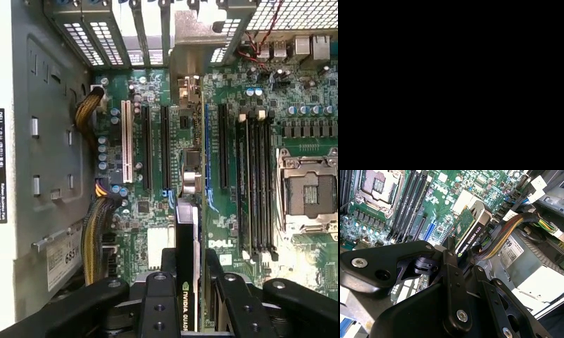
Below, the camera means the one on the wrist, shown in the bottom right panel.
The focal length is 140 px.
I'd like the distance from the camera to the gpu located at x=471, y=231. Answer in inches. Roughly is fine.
5 inches
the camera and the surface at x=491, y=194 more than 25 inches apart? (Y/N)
N
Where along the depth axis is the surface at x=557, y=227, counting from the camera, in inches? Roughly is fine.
9 inches
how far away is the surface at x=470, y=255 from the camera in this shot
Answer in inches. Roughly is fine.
5 inches
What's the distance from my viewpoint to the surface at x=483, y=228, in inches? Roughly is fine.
5 inches
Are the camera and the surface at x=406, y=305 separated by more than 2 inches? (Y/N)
Y
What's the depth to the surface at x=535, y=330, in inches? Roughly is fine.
3 inches
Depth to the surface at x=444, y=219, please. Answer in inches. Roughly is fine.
11 inches
